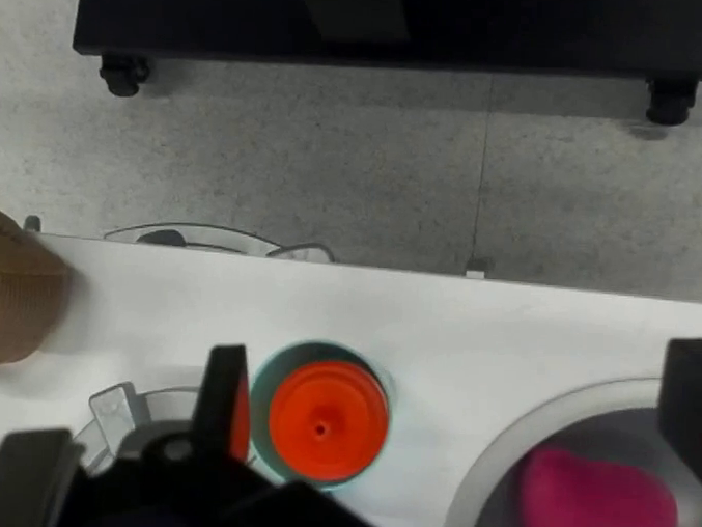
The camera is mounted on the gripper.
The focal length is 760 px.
Q1. Pick the farther one: point (426, 170) or the bottle near (330, 421).
A1. point (426, 170)

Q2. Which is the far one, point (530, 342) or point (334, 121)?
A2. point (334, 121)

Q3. What's the depth of point (243, 121) in this frame, in cm?
A3. 82.9

Q4. Give me the range from the camera to point (38, 386). Report lengths in cm.
A4. 33.7

